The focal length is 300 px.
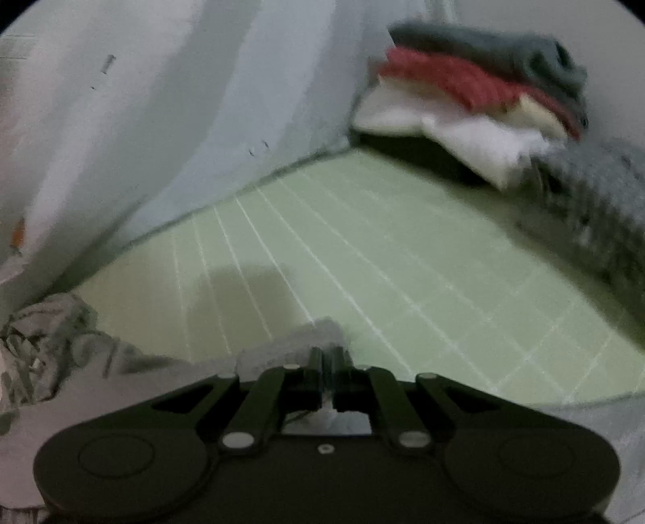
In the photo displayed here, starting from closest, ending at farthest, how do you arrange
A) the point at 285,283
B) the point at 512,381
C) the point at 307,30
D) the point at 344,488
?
1. the point at 344,488
2. the point at 512,381
3. the point at 285,283
4. the point at 307,30

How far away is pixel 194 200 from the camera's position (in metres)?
0.445

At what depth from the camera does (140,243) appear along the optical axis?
431mm

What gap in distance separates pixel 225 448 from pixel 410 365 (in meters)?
0.175

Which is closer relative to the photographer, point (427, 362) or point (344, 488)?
point (344, 488)

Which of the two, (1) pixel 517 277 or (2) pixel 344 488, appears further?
(1) pixel 517 277

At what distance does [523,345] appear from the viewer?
18.8 cm

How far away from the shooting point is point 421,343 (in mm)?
215

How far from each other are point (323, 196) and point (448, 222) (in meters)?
0.178

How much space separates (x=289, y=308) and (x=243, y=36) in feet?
1.287

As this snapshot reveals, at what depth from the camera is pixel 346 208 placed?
0.376 meters

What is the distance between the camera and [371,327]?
0.236 metres

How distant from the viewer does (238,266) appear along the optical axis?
1.085 feet

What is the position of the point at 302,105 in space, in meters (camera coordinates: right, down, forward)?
(-0.042, -0.275, 0.422)

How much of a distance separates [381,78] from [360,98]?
0.215ft

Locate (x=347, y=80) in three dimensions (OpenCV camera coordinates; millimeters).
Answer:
(33, -339, 435)

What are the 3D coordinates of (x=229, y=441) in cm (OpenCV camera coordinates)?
(-2.0, 3.3, 5.2)

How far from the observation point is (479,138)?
0.281 m

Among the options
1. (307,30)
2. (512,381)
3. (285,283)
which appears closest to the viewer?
(512,381)

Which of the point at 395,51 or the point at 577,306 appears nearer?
the point at 577,306

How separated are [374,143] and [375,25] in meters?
0.231

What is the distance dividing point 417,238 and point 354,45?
0.365 m

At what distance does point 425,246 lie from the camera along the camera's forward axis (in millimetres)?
293
